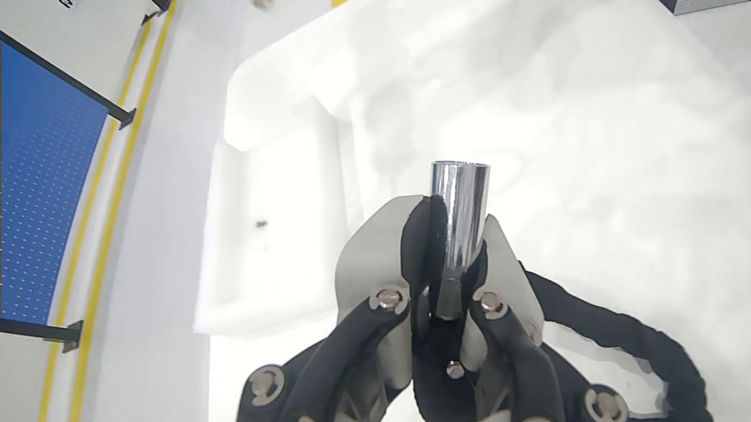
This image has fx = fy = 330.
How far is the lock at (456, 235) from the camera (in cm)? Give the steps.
Actual span ≈ 4.9 cm
Opposite edges: (451, 319), (461, 162)
Span in pixels = √((461 − 451)² + (319 − 162)²) = 157 px
Distance = focal length × actual span / span in pixels = 330 × 4.9 / 157 = 10.3 cm
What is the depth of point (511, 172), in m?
0.323
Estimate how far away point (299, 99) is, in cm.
48.9
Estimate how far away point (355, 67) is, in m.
0.473
